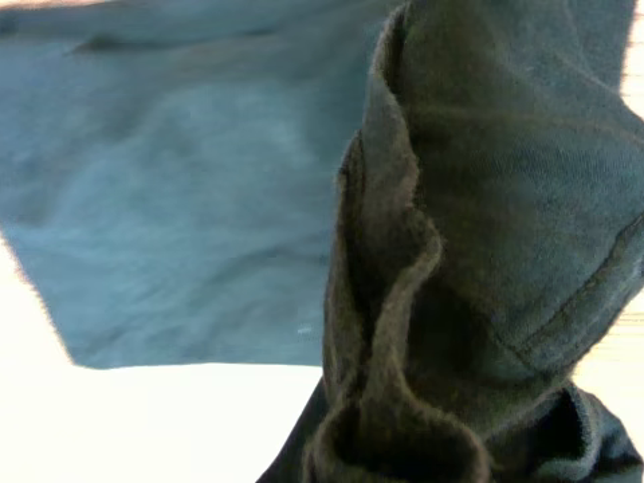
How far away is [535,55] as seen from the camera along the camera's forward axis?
15.2 cm

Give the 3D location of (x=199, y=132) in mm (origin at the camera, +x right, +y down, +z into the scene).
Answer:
(-53, -48, 194)

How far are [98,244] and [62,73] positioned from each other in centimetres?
8.2

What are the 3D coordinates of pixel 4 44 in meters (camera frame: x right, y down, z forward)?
(-0.132, -0.082, 0.192)

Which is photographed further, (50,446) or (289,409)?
(50,446)

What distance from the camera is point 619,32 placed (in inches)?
5.85

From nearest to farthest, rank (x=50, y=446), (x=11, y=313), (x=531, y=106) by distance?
1. (x=531, y=106)
2. (x=11, y=313)
3. (x=50, y=446)

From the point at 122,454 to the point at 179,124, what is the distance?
244 mm

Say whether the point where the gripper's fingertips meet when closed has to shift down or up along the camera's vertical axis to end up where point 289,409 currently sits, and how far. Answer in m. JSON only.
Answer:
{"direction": "down", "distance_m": 0.068}

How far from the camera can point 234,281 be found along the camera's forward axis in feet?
0.75

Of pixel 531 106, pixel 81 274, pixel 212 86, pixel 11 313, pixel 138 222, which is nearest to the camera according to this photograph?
pixel 531 106

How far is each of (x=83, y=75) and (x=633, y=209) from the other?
22.9 centimetres

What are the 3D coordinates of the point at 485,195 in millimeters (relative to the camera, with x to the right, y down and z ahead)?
(56, -16, 145)

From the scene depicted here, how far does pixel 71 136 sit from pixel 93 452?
9.05 inches

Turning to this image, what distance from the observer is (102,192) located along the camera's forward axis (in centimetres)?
21.4

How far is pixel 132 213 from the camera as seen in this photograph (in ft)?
0.71

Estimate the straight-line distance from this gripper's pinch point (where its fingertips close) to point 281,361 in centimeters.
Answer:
16.1

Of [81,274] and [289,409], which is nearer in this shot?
[81,274]

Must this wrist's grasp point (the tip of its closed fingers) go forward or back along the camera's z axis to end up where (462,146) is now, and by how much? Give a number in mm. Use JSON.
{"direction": "forward", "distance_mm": 57}

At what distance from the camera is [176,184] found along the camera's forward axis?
20.7 cm

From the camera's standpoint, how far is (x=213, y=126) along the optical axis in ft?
0.63

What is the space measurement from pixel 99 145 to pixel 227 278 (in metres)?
0.09

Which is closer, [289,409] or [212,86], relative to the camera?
[212,86]

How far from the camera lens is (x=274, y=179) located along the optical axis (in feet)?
0.65

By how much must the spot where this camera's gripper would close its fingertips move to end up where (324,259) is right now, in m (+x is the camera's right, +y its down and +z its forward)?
(-0.006, -0.026, 0.119)

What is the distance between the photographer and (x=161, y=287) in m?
0.24

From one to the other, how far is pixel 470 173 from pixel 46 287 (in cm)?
23.3
